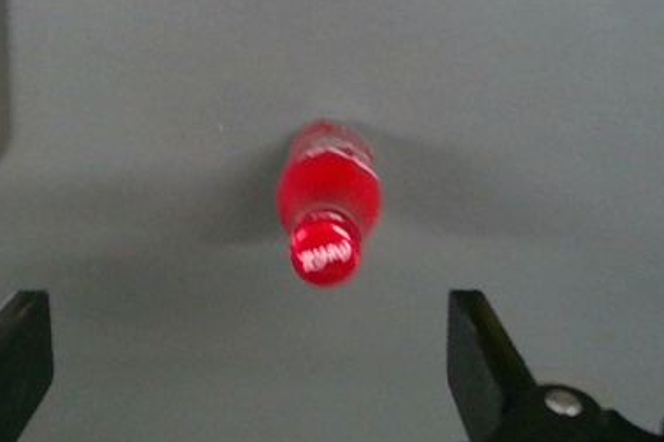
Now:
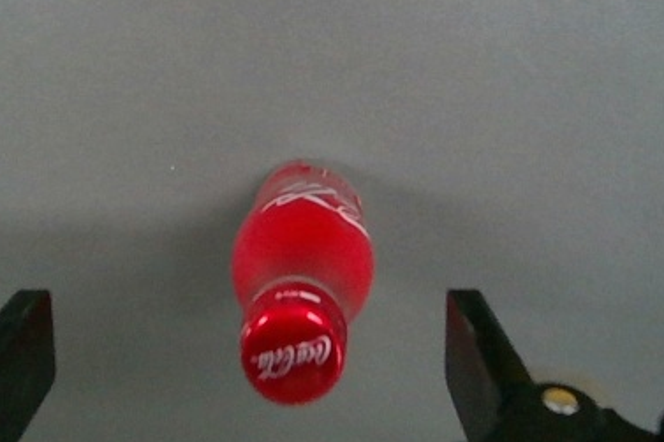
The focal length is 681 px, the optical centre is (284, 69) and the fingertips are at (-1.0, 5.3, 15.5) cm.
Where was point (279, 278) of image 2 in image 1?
[313, 205]
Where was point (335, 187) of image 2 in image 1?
[352, 141]
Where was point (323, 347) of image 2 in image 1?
[346, 250]
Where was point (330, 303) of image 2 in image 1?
[349, 222]
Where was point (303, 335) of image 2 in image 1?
[332, 241]
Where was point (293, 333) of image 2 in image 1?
[324, 241]
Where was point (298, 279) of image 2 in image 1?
[327, 205]
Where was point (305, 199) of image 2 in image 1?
[329, 151]
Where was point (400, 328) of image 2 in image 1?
[406, 250]
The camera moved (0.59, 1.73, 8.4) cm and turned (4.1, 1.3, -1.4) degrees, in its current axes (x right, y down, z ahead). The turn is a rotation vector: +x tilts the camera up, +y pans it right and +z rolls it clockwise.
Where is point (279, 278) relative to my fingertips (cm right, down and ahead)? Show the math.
Match in image 1: (313, 205)
Lens distortion: small
Without the rotation = (313, 205) rotated by (-4.1, -1.3, 1.4) degrees = (294, 257)
Parallax in y = 257 − 278 = -21 px
Pixels from centre = 257 − 69 = 188 px
Depth = (focal length × move down − pixels from centre × move ahead) ÷ parallax = (681 × 1.73 − 188 × 8.4) ÷ (-21) = (1178.13 − 1579.2) ÷ (-21) = -401.07 ÷ (-21) = 19.1 cm
Right of the camera = (x − centre x) × depth ÷ focal length = (279 − 284) × 19.1 ÷ 681 = -0.1 cm
Down from the camera = (y − centre y) × depth ÷ focal length = (278 − 69) × 19.1 ÷ 681 = 5.9 cm
From the fingertips = (right, down, depth) − fingertips = (-0.1, 5.9, 19.1) − (-1.0, 5.3, 15.5) = (0.9, 0.6, 3.6) cm
Between the fingers? no
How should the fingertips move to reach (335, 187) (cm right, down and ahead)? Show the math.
Match in image 1: (352, 141)
Lens distortion: small
Without the rotation = (352, 141) rotated by (-4.1, -1.3, 1.4) degrees = (335, 192)
Parallax in y = 192 − 187 = 5 px, too small to triangulate
Depth by eye ≈ 29.9 cm
Right of the camera = (x − centre x) × depth ÷ focal length = (335 − 284) × 29.9 ÷ 681 = 2.2 cm
Down from the camera = (y − centre y) × depth ÷ focal length = (187 − 69) × 29.9 ÷ 681 = 5.2 cm
From the fingertips = (right, down, depth) − fingertips = (2.2, 5.2, 29.9) − (-1.0, 5.3, 15.5) = (3.2, -0.1, 14.4) cm
Between the fingers? no
